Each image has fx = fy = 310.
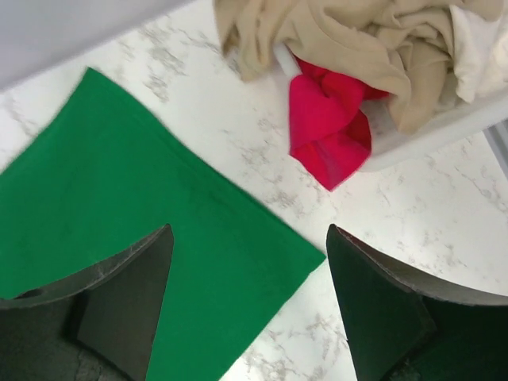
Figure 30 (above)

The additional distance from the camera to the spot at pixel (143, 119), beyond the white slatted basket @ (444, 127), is 17 cm.
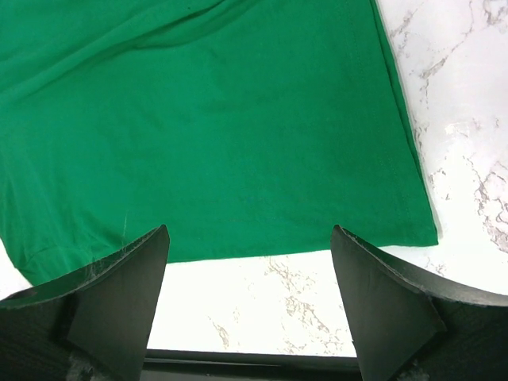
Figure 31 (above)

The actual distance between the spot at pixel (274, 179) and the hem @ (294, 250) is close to 6 cm.
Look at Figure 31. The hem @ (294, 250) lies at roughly 26 cm from the camera.
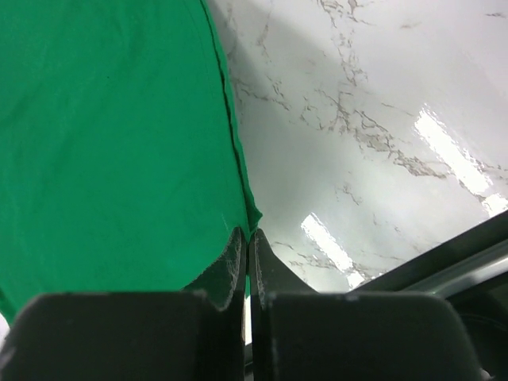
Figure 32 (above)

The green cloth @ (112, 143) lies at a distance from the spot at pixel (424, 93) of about 28 cm.
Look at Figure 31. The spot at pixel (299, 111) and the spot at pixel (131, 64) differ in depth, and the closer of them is the spot at pixel (299, 111).
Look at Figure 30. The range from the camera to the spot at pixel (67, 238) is 44 cm.
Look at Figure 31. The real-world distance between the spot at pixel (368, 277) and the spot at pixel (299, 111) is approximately 16 cm.
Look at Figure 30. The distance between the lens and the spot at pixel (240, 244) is 40 cm.
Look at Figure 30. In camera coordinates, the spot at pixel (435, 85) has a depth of 28 cm.
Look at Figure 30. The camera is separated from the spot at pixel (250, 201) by 41 cm.
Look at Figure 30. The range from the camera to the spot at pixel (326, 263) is 38 cm.
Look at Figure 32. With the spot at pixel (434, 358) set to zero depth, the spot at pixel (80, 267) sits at 36 cm.
